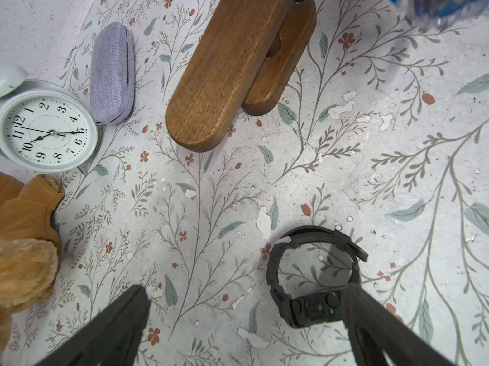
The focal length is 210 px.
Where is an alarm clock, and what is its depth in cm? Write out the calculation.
Pixel: (36, 125)
Opposite edges: (20, 165), (36, 79)
Apparent span = sqrt((36 - 20)^2 + (165 - 79)^2) = 87 px
Real span ≈ 10.0 cm
Distance from the camera = focal length * real span / apparent span = 210 * 10.0 / 87 = 24.1 cm
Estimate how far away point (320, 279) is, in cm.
17.7
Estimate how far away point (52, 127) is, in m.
0.269
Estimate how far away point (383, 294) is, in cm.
15.9
